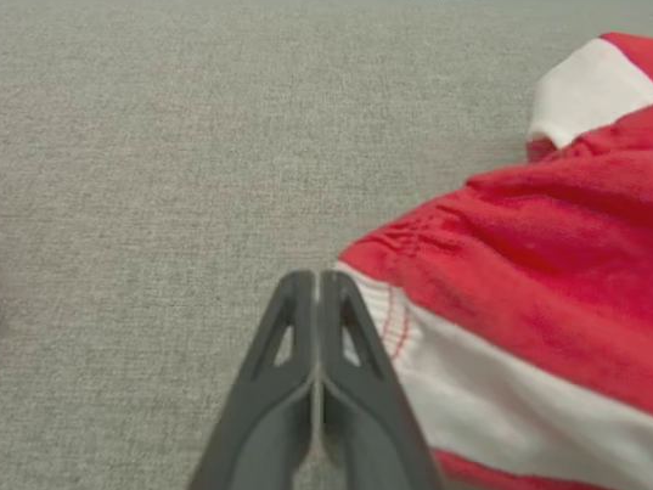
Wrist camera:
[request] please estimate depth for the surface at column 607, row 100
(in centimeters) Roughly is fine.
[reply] 18
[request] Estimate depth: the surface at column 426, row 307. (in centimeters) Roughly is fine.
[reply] 12
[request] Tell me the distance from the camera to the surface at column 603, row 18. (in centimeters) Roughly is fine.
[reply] 32
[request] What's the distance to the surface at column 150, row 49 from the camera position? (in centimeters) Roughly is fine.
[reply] 29
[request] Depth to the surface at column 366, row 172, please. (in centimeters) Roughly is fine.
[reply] 22
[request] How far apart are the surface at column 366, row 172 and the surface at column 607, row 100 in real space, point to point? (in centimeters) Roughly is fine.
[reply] 8
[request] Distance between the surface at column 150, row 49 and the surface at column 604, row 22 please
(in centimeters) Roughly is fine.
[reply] 23
